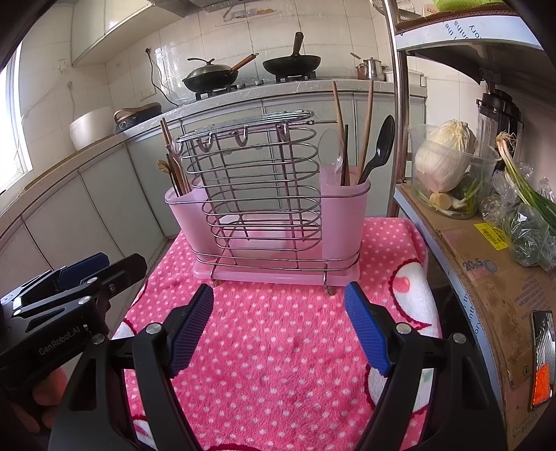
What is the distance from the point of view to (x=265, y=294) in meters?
0.320

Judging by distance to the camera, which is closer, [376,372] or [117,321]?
[376,372]

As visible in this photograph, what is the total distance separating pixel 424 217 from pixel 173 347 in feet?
1.512

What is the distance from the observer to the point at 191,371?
0.736 ft

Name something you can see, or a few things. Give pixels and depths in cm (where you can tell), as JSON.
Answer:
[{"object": "clear spoon", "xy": [330, 149]}, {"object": "black spoon", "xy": [379, 153], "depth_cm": 17.9}]

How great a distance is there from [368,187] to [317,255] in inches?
5.48

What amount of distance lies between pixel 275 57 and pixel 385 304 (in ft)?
4.867

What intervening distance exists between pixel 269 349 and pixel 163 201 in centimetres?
113.2

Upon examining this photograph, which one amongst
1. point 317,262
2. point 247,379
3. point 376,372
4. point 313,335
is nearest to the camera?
point 376,372

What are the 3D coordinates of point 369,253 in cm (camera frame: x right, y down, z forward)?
(15.7, 4.3, 34.8)

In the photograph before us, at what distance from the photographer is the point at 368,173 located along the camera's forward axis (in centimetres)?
20.1

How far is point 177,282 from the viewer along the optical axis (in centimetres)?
35.8

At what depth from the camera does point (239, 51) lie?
104.1cm

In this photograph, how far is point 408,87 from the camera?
0.345 m

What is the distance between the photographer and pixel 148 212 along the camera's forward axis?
112.1cm

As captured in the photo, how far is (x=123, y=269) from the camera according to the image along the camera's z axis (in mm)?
112

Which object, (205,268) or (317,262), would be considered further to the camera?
(205,268)

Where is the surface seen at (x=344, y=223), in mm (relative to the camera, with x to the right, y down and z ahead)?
(74, -6, 237)
